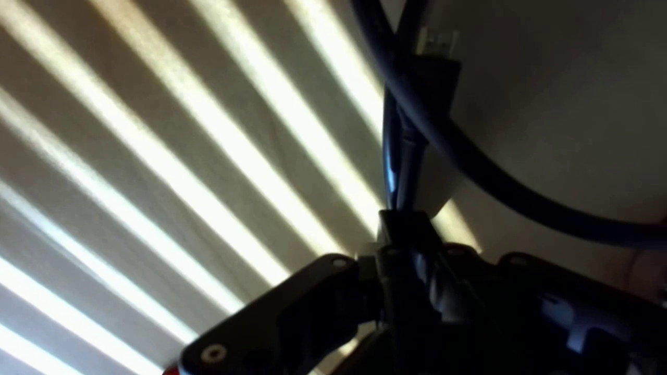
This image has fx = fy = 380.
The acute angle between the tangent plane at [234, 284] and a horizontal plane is 0°.
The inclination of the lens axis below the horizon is 65°.
